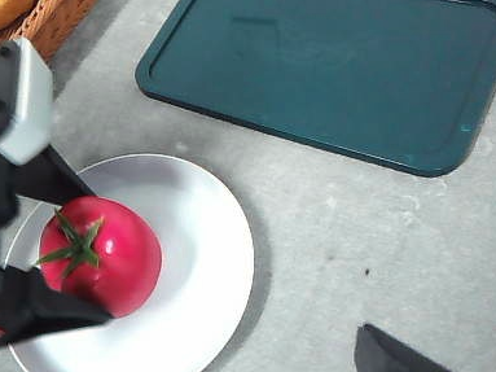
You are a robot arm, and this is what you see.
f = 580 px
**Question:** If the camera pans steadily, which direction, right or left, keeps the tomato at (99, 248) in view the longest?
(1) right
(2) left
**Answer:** (2) left

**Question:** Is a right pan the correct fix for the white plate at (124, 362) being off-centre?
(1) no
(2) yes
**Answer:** (1) no

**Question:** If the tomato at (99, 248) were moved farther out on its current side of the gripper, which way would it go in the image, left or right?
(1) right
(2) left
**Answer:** (2) left

